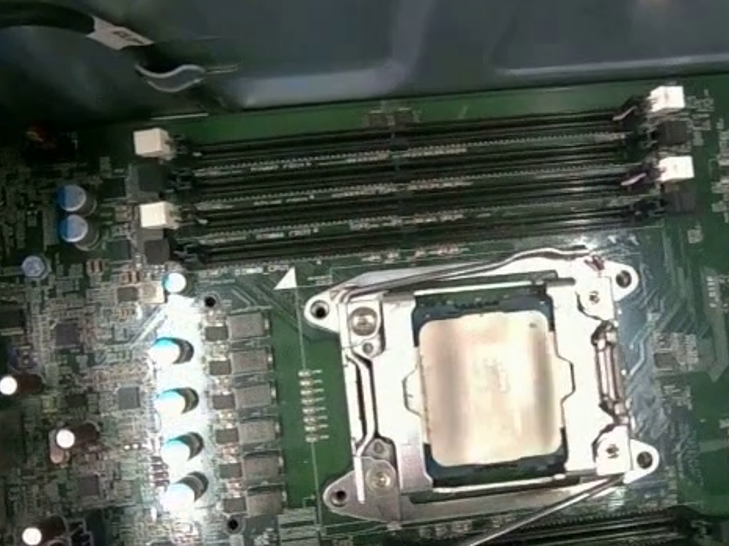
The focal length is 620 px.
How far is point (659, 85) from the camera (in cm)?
19.7
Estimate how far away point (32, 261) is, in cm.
18.2
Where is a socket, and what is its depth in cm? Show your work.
Location: (483, 396)
Endpoints: (345, 399), (622, 370)
Span in the image = √((622 − 345)² + (399 − 370)²) = 279 px
Real span ≈ 8.5 cm
Depth = focal length × real span / span in the image = 620 × 8.5 / 279 = 18.9 cm
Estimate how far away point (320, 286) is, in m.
0.189
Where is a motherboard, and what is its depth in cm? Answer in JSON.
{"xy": [242, 414], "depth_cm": 18.5}
